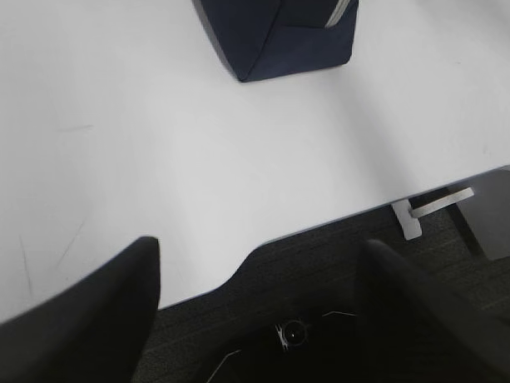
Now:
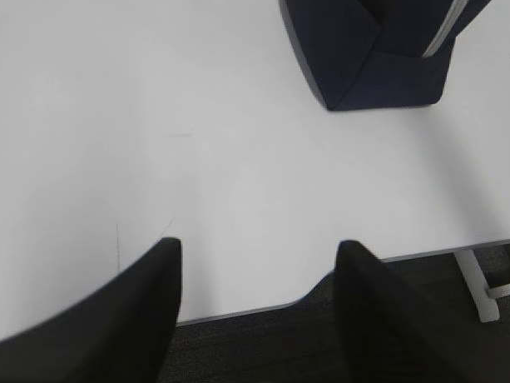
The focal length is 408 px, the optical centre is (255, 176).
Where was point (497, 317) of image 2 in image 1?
[419, 234]
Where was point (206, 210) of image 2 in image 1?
[119, 208]
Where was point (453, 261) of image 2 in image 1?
hidden
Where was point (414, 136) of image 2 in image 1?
[326, 103]
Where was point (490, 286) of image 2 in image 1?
[413, 207]
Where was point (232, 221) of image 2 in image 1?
[147, 216]
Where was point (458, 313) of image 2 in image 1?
[385, 235]
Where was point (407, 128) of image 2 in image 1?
[319, 94]
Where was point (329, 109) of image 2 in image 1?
[240, 81]
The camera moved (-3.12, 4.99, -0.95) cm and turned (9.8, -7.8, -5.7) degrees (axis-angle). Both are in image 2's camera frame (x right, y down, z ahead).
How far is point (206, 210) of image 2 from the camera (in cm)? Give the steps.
Same point in image 1: (119, 208)
Lens distortion: small
Without the rotation = (119, 208) rotated by (-9.8, 7.8, 5.7) degrees = (170, 266)
Parallax in y = 266 - 210 = 56 px
Pixels from centre = 266 - 176 = 90 px
Depth = (focal length * move down - pixels from centre * move ahead) / parallax = (408 * 4.99 - 90 * (-0.95)) / 56 = (2035.92 - (-85.5)) / 56 = 2121.42 / 56 = 37.9 cm
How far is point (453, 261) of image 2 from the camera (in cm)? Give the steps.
Same point in image 1: hidden, so can't triangulate
Depth ~ 121.4 cm
